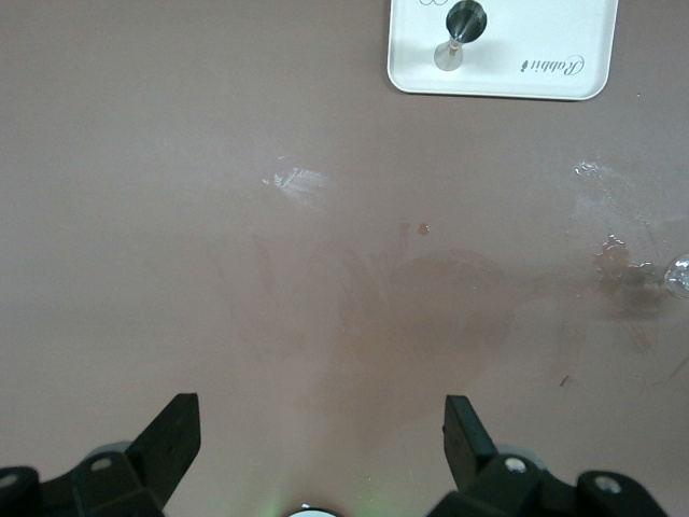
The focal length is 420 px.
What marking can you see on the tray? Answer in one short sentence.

The tray has the word "Rabbit" written on it in a dark, decorative script.

How far away from the viewer does the cream tray at x=539, y=64 sit in millimetres? Leave out the unit.

585

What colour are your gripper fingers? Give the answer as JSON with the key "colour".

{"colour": "black"}

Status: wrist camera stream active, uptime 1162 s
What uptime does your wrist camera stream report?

1162 s

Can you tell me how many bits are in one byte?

Eight bits

Find the distance between the spot at pixel x=291, y=128 and the camera. Measure in millimetres. Leave out the unit.

612

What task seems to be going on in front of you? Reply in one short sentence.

It looks like a drink-mixing or spill-cleaning task, but no action is clearly under way.

What's the camera's distance to the spot at pixel x=492, y=325 in millimetres? Leave out the unit.

642

